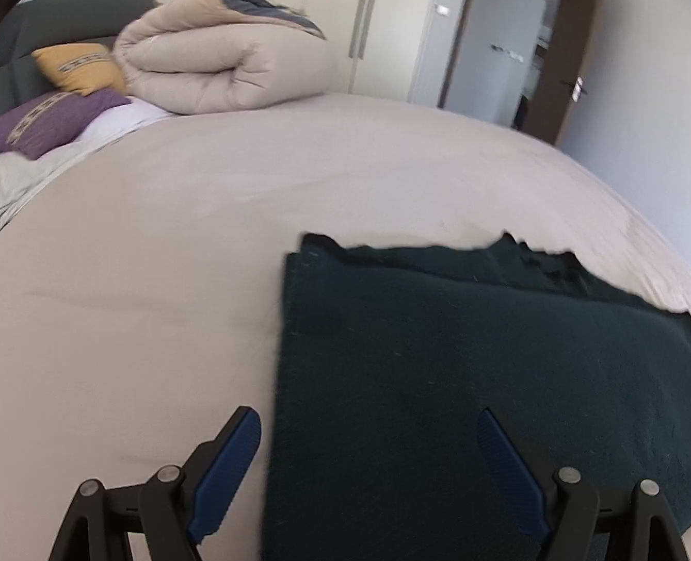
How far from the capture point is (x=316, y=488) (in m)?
0.103

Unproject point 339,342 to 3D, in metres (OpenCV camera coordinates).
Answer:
(-0.003, 0.032, 0.159)

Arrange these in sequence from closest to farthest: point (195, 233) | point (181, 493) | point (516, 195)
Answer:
1. point (181, 493)
2. point (195, 233)
3. point (516, 195)

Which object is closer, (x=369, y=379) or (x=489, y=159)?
(x=369, y=379)

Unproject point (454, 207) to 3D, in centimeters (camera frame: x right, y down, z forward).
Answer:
(12.3, -8.7, 34.3)

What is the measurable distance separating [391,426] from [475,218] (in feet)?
0.893

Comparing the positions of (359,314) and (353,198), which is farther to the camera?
(353,198)

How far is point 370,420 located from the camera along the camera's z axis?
0.418ft

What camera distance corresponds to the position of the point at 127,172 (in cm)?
35.8

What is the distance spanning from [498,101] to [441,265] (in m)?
3.524

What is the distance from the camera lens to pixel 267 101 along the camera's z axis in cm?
71.5

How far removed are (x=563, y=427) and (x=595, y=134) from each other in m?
2.124

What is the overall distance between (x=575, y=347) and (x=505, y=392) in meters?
0.081

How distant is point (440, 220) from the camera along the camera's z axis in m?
0.307

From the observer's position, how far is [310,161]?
0.395m

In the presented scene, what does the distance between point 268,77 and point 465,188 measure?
566 mm

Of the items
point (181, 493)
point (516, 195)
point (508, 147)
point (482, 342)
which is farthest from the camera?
point (508, 147)

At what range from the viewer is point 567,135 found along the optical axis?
159.7cm

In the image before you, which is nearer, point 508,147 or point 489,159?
point 489,159

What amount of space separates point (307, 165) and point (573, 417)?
0.379 m

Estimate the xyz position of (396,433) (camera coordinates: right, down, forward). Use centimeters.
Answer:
(2.1, 6.5, 12.3)

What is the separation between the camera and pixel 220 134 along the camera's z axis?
489 mm

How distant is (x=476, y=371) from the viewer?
0.150 meters
